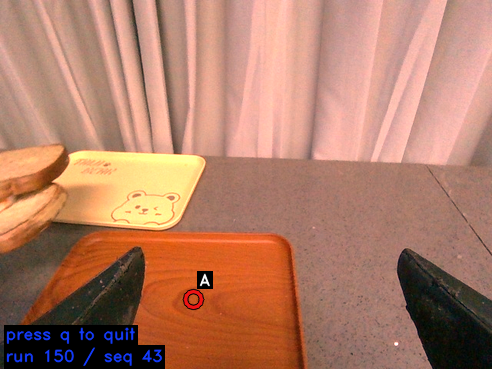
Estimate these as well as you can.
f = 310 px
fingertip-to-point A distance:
29.9 centimetres
